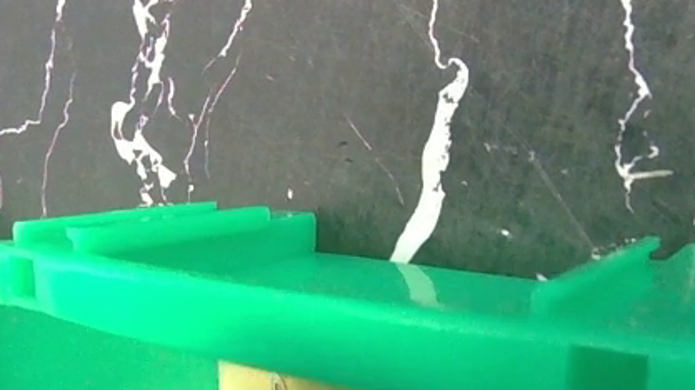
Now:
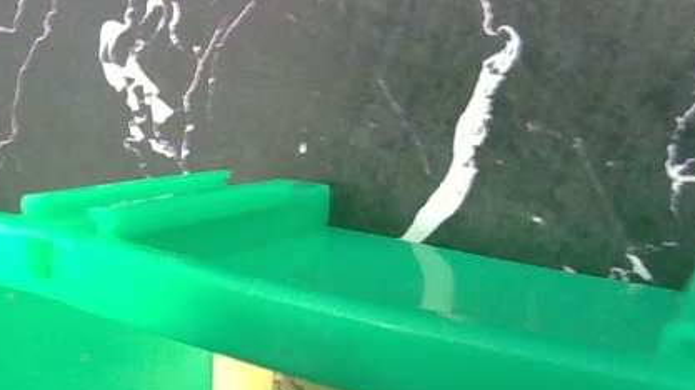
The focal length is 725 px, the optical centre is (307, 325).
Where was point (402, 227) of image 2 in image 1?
[385, 254]
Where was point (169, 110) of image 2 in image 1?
[172, 175]
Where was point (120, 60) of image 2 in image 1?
[129, 136]
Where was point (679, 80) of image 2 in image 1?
[615, 85]
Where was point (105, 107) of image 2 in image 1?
[119, 179]
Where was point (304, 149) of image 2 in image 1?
[291, 194]
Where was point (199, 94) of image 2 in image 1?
[197, 156]
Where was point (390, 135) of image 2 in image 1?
[365, 171]
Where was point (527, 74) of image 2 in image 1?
[478, 98]
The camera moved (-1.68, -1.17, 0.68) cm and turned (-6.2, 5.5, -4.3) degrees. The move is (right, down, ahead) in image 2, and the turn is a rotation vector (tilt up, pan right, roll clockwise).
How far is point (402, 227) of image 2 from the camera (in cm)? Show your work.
Same point in image 1: (385, 254)
Lens distortion: small
Corrected for the turn = (385, 254) rotated by (6.2, -5.5, 4.3) degrees = (324, 178)
Parallax in x = 324 - 402 = -78 px
Pixels from centre = 324 - 307 = 17 px
Depth = (focal length * move right - pixels from centre * move ahead) / parallax = (725 * (-1.68) - 17 * 0.68) / (-78) = (-1218 - 11.56) / (-78) = -1229.56 / (-78) = 15.8 cm
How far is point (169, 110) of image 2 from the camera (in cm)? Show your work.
Same point in image 1: (172, 175)
Lens distortion: small
Corrected for the turn = (172, 175) rotated by (6.2, -5.5, 4.3) degrees = (109, 73)
Parallax in x = 109 - 169 = -60 px
Pixels from centre = 109 - 307 = -198 px
Depth = (focal length * move right - pixels from centre * move ahead) / parallax = (725 * (-1.68) - (-198) * 0.68) / (-60) = (-1218 - (-134.64)) / (-60) = -1083.36 / (-60) = 18.1 cm
